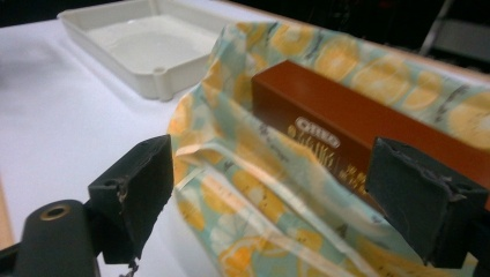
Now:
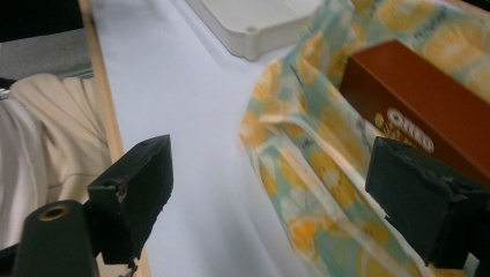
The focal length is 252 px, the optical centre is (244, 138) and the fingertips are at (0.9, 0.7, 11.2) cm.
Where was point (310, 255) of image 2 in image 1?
out of view
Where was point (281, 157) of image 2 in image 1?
[203, 186]
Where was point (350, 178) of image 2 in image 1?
[275, 190]
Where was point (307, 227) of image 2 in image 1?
[242, 254]
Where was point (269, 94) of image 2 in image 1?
[185, 127]
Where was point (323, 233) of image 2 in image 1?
[258, 256]
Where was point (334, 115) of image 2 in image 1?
[248, 133]
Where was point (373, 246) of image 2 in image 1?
[309, 254]
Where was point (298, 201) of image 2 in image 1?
[228, 228]
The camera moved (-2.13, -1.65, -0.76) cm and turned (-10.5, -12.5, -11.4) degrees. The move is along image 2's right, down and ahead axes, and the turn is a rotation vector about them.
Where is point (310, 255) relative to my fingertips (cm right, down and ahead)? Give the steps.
In image 1: out of view, so can't triangulate
Depth by eye ≈ 15.4 cm
Right of the camera = (x - centre x) * depth / focal length = (310 - 244) * 15.4 / 252 = 4.0 cm
Down from the camera = (y - centre y) * depth / focal length = (255 - 138) * 15.4 / 252 = 7.1 cm
Offset = (right, down, depth) - fingertips = (4.0, 7.1, 15.4) - (0.9, 0.7, 11.2) = (3.1, 6.4, 4.2) cm
Between the fingers? no
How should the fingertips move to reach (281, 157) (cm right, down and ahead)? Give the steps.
In image 1: (203, 186)
Lens distortion: small
Corrected for the turn = (203, 186) rotated by (10.5, 12.5, 11.4) degrees = (254, 136)
Parallax in x = 254 - 281 = -27 px
Pixels from centre = 254 - 244 = 10 px
Depth = (focal length * move right - pixels from centre * move ahead) / parallax = (252 * (-2.13) - 10 * (-0.76)) / (-27) = (-536.76 - (-7.6)) / (-27) = -529.16 / (-27) = 19.6 cm
Right of the camera = (x - centre x) * depth / focal length = (281 - 244) * 19.6 / 252 = 2.9 cm
Down from the camera = (y - centre y) * depth / focal length = (157 - 138) * 19.6 / 252 = 1.5 cm
Offset = (right, down, depth) - fingertips = (2.9, 1.5, 19.6) - (0.9, 0.7, 11.2) = (2.0, 0.8, 8.4) cm
Between the fingers? no
